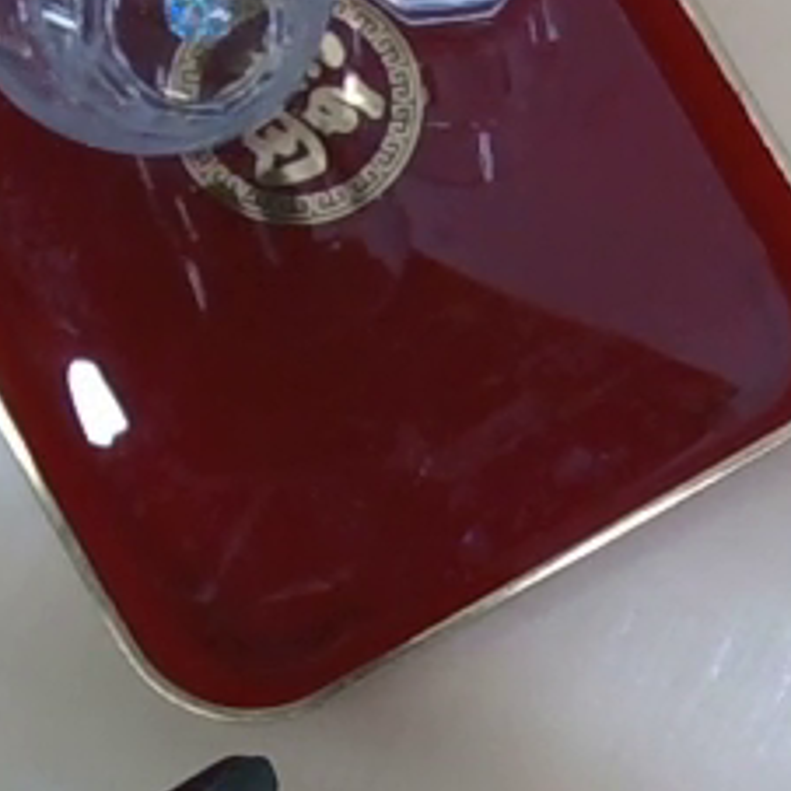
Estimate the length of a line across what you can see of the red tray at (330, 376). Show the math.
Real size ≈ 16.7 cm
Edge pixels: (10, 444), (712, 50)
Size in pixels = √((712 - 10)² + (444 - 50)²) = 805 px
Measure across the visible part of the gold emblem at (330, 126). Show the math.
Real size ≈ 5.2 cm
Edge pixels: (248, 214), (408, 43)
Size in pixels = √((408 - 248)² + (214 - 43)²) = 234 px
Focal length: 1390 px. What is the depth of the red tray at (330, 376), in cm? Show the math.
Depth = focal length · real size / size in pixels = 1390 · 16.7 / 805 = 28.8 cm
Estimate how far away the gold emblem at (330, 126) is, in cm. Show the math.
Depth = focal length · real size / size in pixels = 1390 · 5.2 / 234 = 30.9 cm
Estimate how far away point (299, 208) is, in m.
0.30
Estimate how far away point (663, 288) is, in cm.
30.2
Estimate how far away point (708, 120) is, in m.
0.30
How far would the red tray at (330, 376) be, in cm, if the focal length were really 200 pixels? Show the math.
Depth = focal length · real size / size in pixels = 200 · 16.7 / 805 = 4.1 cm
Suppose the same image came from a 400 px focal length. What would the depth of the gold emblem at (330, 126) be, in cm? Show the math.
Depth = focal length · real size / size in pixels = 400 · 5.2 / 234 = 8.9 cm
